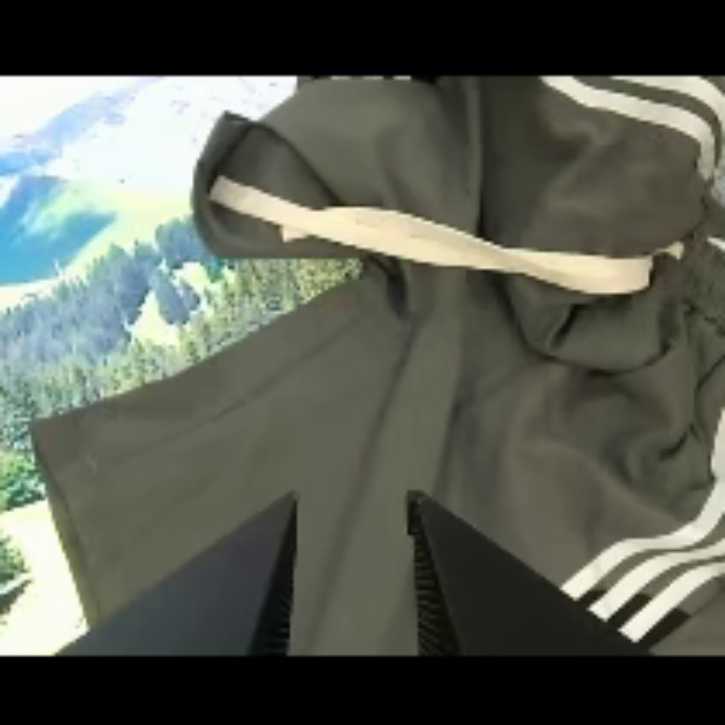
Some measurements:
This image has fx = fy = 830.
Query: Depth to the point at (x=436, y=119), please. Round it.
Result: ~45 cm
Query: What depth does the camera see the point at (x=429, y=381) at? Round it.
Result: ~47 cm
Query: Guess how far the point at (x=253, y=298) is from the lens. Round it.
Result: ~47 cm
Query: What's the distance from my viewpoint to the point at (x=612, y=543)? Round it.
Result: ~45 cm
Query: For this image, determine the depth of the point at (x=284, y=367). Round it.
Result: ~46 cm
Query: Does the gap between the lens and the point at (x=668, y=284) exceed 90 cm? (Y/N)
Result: N
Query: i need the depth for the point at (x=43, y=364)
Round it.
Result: ~44 cm
